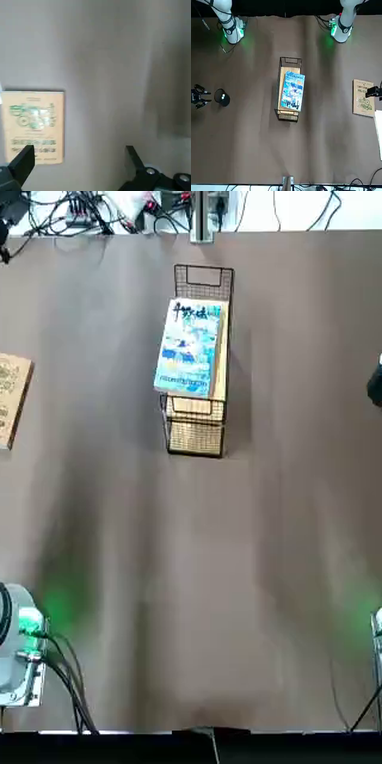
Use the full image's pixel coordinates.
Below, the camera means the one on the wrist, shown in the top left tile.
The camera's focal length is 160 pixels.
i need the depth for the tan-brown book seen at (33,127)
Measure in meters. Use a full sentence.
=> From the viewpoint of this photo, the tan-brown book seen at (33,127) is 0.448 m away.
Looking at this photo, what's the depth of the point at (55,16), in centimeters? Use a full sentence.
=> The point at (55,16) sits 39.7 cm from the camera.
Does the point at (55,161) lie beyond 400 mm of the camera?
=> yes
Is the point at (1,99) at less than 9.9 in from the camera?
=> no
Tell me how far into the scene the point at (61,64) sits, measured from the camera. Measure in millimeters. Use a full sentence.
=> The point at (61,64) is at a depth of 430 mm.
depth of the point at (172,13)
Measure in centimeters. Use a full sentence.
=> From where the picture was taken, the point at (172,13) is about 44.3 cm away.
